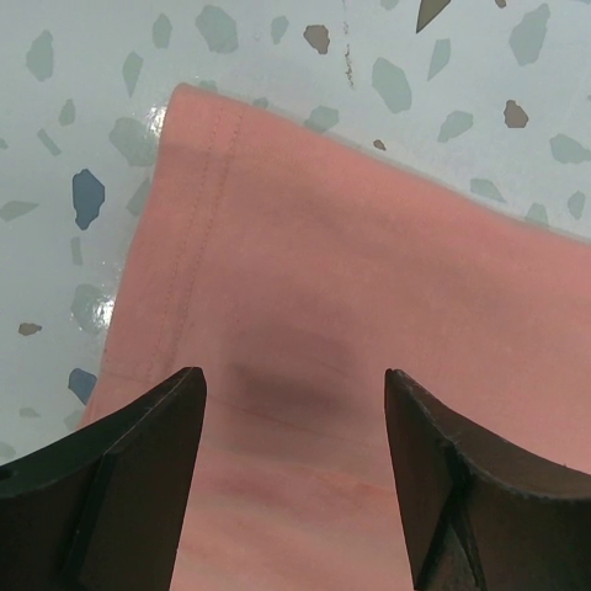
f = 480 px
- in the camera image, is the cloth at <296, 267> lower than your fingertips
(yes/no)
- no
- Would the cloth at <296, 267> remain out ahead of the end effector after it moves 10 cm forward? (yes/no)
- no
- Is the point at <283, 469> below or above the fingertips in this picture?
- below
